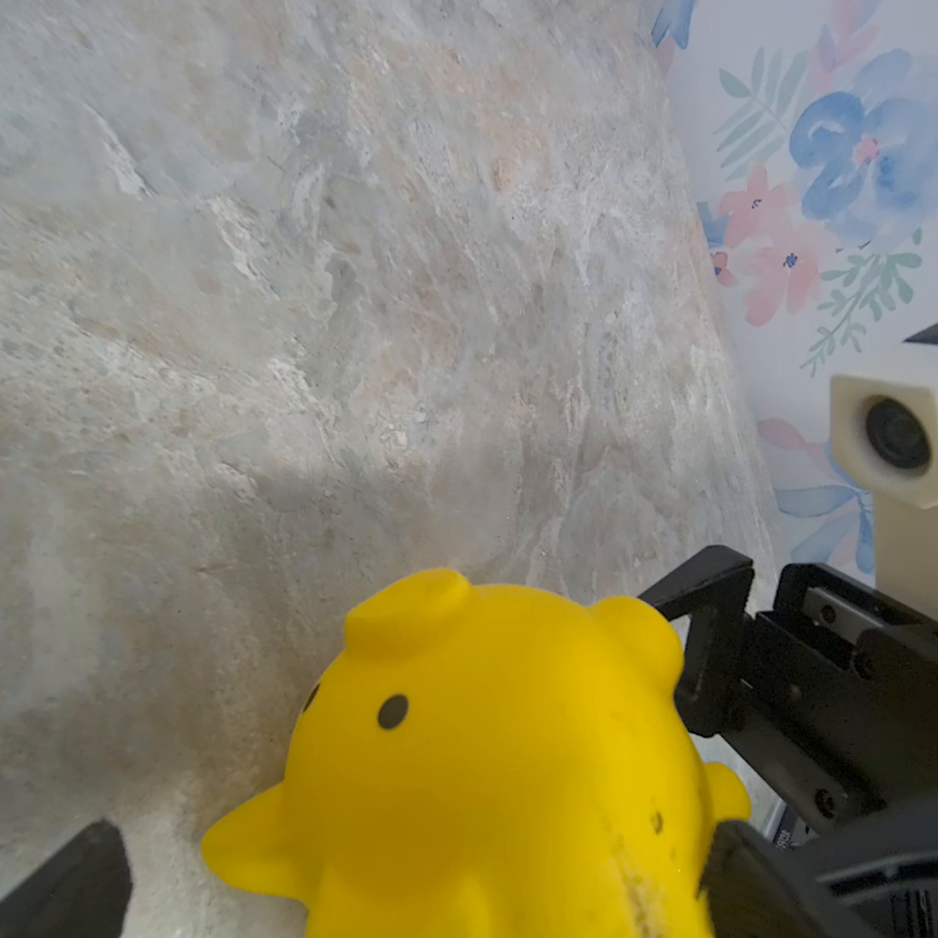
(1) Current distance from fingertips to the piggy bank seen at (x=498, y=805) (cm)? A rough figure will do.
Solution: 2 centimetres
